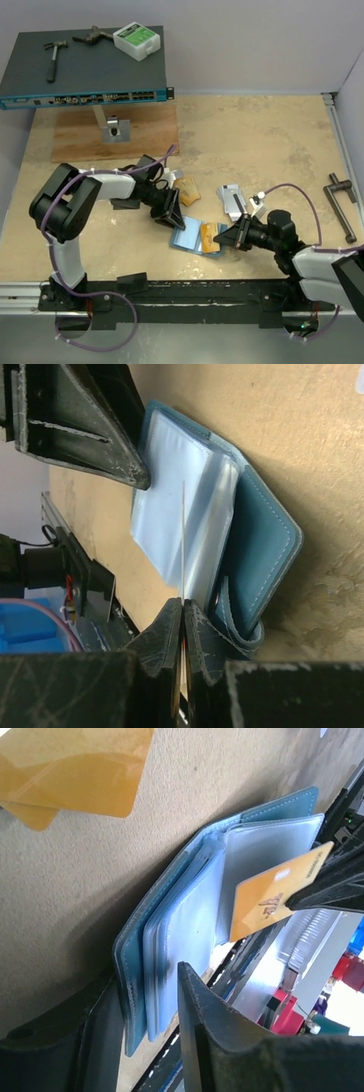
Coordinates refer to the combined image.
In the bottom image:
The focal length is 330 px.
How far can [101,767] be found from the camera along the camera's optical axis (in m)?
0.08

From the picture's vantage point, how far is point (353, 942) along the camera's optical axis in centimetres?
276.7

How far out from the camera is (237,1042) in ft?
0.21

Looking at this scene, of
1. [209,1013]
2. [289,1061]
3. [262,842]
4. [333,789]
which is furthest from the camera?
[333,789]

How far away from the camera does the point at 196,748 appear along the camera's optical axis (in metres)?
0.12

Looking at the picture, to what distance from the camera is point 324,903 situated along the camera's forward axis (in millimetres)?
218

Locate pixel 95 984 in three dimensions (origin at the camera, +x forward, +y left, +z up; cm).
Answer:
(10.7, 2.9, -2.5)

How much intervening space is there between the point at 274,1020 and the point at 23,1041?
0.98 metres

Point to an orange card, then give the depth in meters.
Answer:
(277,891), 0.193 meters

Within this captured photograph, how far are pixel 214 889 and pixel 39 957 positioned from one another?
0.09m

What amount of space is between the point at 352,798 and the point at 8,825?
1.438 ft

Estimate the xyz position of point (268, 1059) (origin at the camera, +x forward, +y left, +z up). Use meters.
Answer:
(0.032, -0.009, -0.015)

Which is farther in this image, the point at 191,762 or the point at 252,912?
the point at 252,912

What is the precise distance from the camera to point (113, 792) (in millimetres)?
82

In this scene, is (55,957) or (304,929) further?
(304,929)

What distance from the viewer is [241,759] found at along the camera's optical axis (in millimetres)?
156

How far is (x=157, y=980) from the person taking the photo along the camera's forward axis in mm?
141

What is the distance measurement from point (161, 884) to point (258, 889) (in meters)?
0.07
